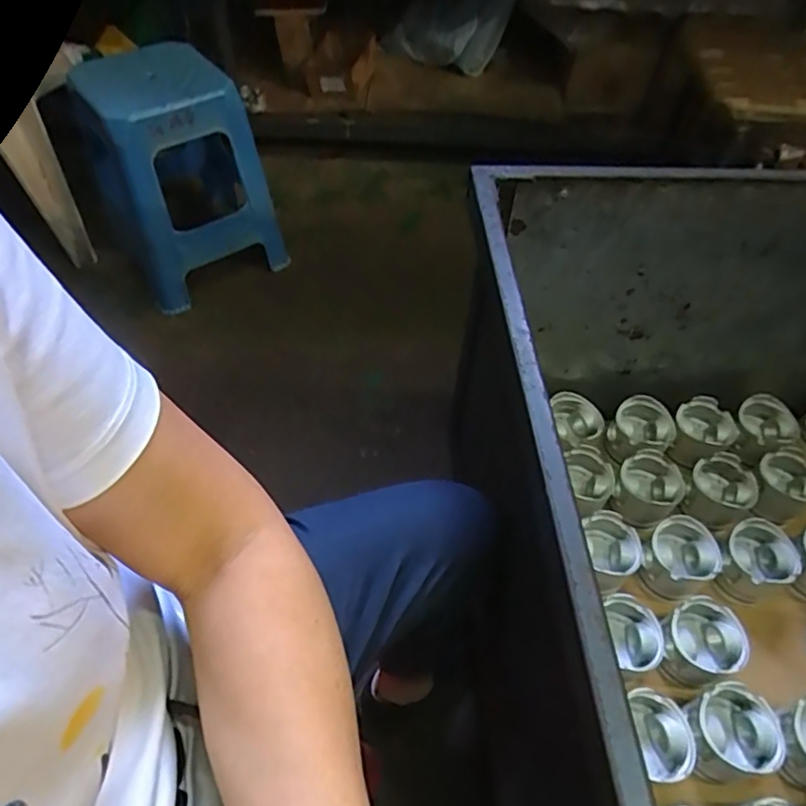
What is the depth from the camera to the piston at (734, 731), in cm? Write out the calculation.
Edges: (726, 681), (745, 777)
Actual size across the line of sight ≈ 11.5 cm
Size in the image = sqrt((745 - 726)^2 + (777 - 681)^2) = 98 px
Focal length ≈ 600 px
Distance = focal length * actual size / size in the image = 600 * 11.5 / 98 = 70.4 cm
